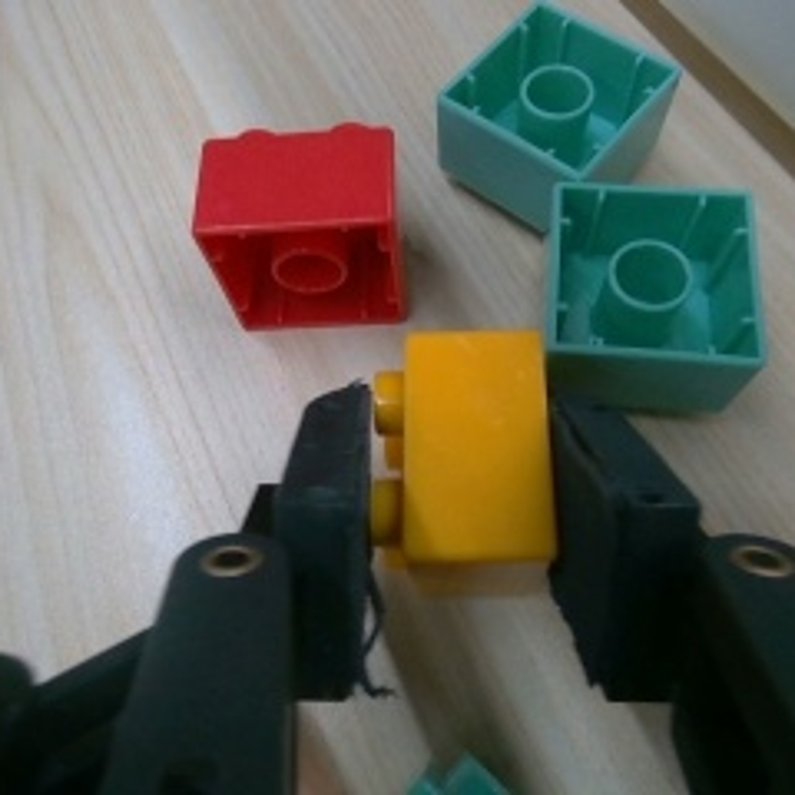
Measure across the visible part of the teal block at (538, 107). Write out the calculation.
Actual size ≈ 3.6 cm
Edge pixels: (472, 67), (637, 166)
Apparent size = √((637 − 472)² + (166 − 67)²) = 192 px
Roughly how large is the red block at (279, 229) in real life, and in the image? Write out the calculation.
Actual size ≈ 3.1 cm
Edge pixels: (197, 235), (395, 221)
Apparent size = √((395 − 197)² + (235 − 221)²) = 198 px
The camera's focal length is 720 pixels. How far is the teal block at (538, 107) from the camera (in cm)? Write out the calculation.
Distance from the camera = focal length × actual size ÷ apparent size = 720 × 3.6 ÷ 192 = 13.5 cm
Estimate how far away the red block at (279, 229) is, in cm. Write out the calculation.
Distance from the camera = focal length × actual size ÷ apparent size = 720 × 3.1 ÷ 198 = 11.3 cm
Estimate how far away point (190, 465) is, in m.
0.129
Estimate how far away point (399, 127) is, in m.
0.156
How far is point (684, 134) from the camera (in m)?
0.149
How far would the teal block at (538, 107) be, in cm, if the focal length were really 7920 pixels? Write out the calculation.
Distance from the camera = focal length × actual size ÷ apparent size = 7920 × 3.6 ÷ 192 = 148.5 cm
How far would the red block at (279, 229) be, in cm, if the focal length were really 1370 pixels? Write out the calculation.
Distance from the camera = focal length × actual size ÷ apparent size = 1370 × 3.1 ÷ 198 = 21.4 cm
